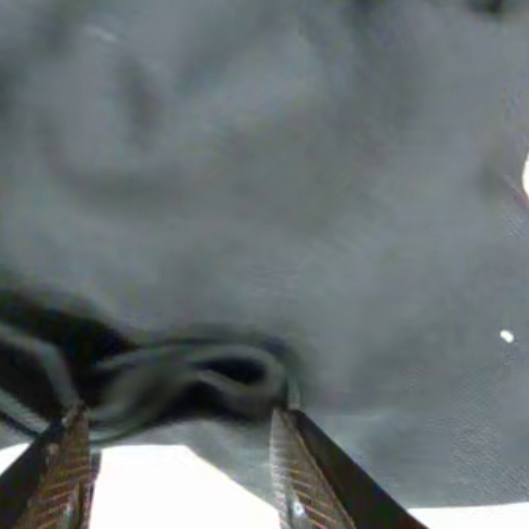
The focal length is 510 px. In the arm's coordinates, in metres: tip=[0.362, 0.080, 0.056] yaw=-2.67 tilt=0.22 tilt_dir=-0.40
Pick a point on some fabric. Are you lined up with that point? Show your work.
Fabric: at (73, 176)
Where the gripper would land: (214, 339)
Offset right in the picture ≈ -0.032 m
Offset up in the picture ≈ 0.042 m
Picture right, in the arm's axes = (cos(yaw), sin(yaw)) = (cos(-2.67), sin(-2.67)) = (-0.891, -0.454)
Picture up, in the arm's axes = (-sin(yaw), cos(yaw)) = (0.454, -0.891)
Move = offset right · picture right + offset up · picture up = -0.032 · (-0.891, -0.454) + 0.042 · (0.454, -0.891) = (0.048, -0.023) m
Goal = tip + move = (0.362, 0.080) + (0.048, -0.023) = (0.410, 0.057) m
Distance to move = √(0.048² + (-0.023)²) = 0.053 m
Lined up (within 0.02 m)? 0.053 ≥ 0.02, so no
